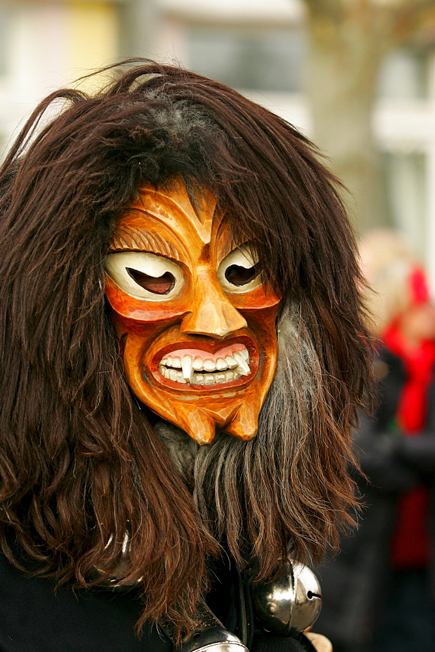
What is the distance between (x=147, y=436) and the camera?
7.49 feet

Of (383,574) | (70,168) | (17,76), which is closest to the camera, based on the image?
(70,168)

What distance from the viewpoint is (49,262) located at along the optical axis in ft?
7.04

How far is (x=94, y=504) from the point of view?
221 cm

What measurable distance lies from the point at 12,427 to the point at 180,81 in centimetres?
58

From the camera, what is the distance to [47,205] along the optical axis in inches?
85.5

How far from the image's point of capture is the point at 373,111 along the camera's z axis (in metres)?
7.65

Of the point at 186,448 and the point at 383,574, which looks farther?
the point at 383,574

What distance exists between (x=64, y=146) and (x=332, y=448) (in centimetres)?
64

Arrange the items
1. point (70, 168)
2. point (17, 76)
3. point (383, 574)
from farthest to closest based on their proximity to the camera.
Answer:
point (17, 76) → point (383, 574) → point (70, 168)

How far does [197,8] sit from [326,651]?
305 inches

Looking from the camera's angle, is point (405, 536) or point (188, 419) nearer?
point (188, 419)

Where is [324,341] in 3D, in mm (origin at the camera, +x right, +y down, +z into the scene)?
(167, 24, 2459)

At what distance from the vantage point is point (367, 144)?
7488 mm

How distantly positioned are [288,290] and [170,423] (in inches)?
10.7

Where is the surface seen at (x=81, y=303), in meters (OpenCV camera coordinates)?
(-0.19, -0.03, 2.17)

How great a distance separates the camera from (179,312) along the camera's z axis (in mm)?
2211

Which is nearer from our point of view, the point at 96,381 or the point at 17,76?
the point at 96,381

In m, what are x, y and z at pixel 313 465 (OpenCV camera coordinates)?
(0.15, 0.21, 2.42)

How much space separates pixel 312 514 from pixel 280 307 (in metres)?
0.32

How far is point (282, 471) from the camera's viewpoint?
239 centimetres

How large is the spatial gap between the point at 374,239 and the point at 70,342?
3445mm

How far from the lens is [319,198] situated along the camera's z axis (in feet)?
7.84
